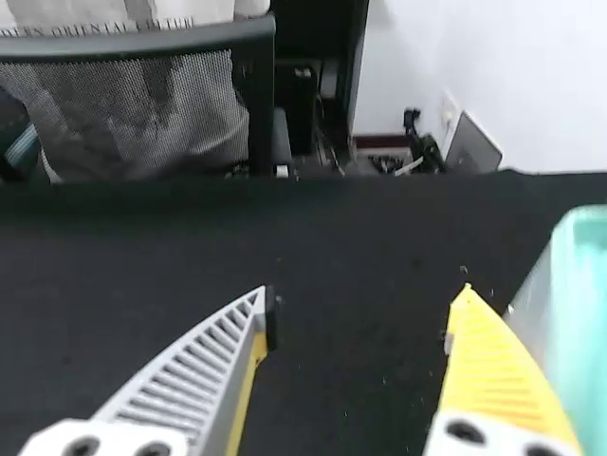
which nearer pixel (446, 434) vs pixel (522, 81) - pixel (446, 434)
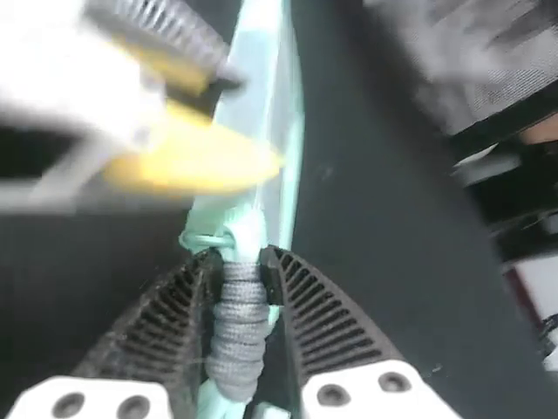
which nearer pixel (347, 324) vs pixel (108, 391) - pixel (108, 391)
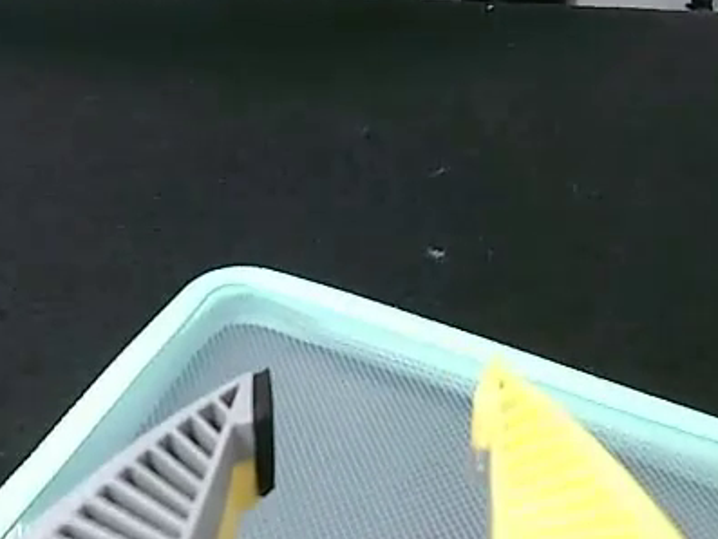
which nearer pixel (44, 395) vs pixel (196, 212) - pixel (44, 395)
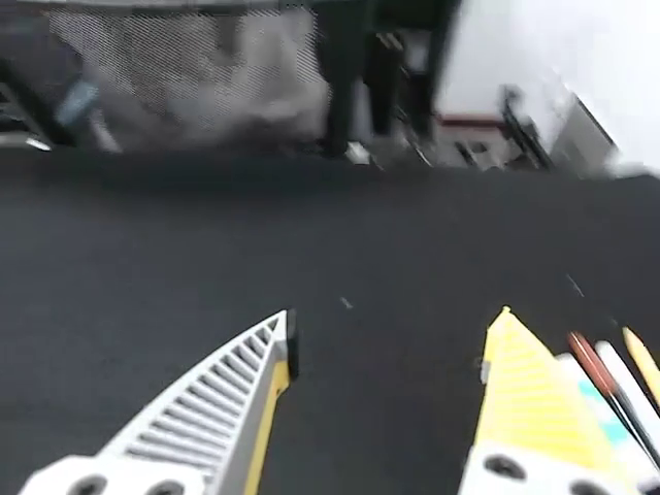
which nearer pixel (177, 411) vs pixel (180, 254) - pixel (177, 411)
